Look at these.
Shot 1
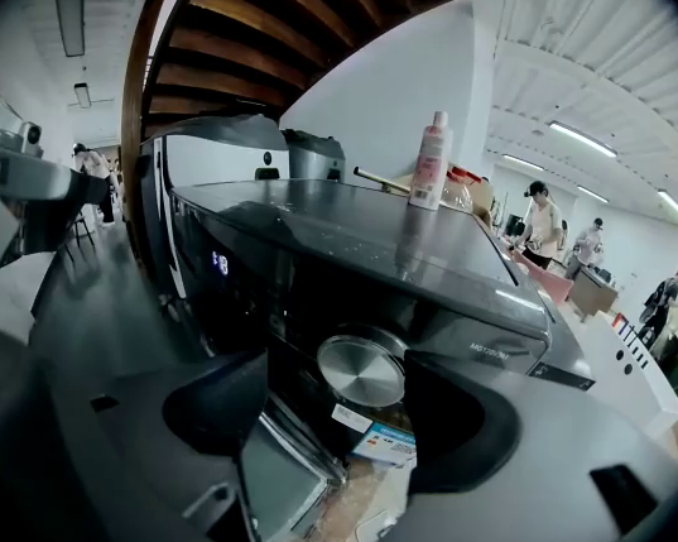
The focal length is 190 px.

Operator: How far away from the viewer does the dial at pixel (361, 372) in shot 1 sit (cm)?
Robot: 11.2
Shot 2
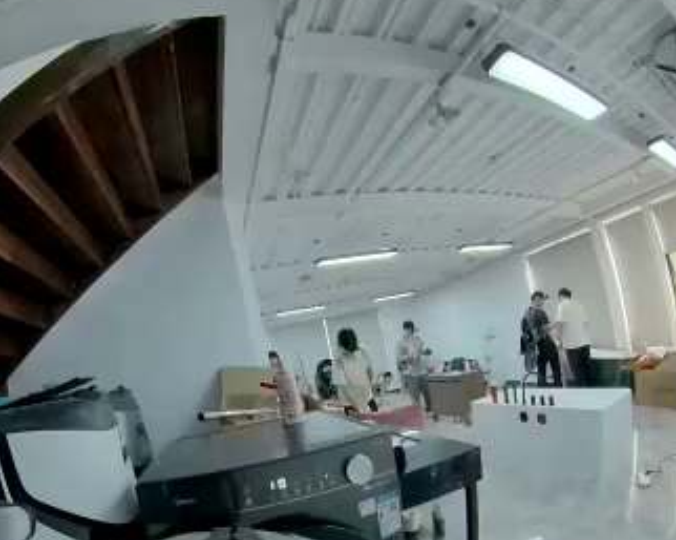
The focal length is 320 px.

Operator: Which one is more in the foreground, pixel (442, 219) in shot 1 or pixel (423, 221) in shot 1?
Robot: pixel (423, 221) in shot 1
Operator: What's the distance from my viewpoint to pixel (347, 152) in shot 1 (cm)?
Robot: 142.2
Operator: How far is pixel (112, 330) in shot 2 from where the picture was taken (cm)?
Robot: 165.2
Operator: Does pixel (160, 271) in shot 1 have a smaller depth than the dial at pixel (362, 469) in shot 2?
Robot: No
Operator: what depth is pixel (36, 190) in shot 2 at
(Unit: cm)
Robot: 100.1
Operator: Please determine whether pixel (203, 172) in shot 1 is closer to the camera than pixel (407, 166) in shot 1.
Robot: Yes
